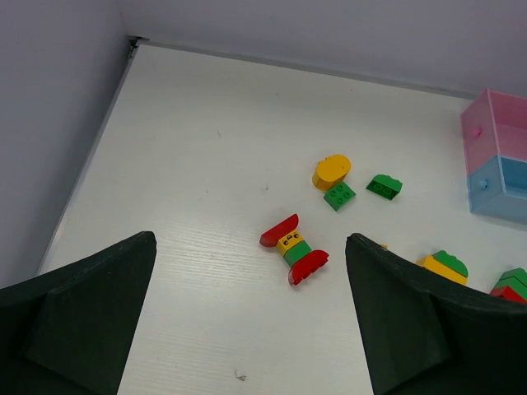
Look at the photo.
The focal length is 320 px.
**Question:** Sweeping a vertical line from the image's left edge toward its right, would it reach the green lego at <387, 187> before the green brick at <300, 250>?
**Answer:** no

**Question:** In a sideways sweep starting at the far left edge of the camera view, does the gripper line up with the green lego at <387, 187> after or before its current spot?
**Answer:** after

